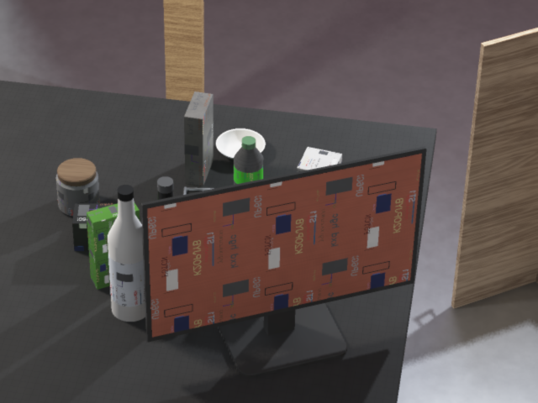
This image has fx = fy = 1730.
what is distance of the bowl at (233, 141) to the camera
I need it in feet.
12.5
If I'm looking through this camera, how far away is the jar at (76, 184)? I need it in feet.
11.6
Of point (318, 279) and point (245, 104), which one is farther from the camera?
point (245, 104)
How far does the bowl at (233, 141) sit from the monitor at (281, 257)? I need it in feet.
2.2
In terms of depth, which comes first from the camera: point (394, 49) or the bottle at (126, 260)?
bottle at (126, 260)
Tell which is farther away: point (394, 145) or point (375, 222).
point (394, 145)
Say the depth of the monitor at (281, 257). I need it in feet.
10.5
